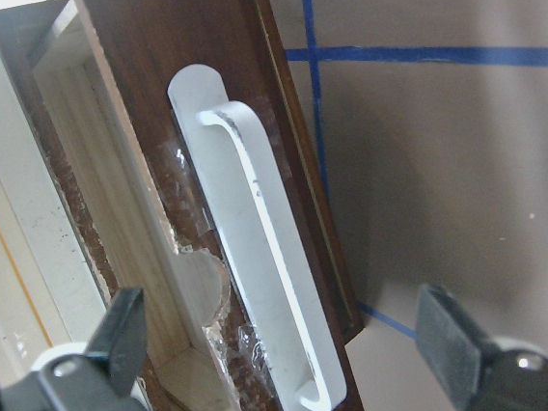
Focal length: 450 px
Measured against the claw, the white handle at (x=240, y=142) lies left.
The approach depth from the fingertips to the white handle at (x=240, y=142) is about 4 cm.
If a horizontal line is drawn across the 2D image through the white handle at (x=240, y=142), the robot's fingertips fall below it.
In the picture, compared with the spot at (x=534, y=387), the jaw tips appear higher.
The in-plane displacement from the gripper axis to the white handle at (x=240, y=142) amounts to 1 cm left and 5 cm up.
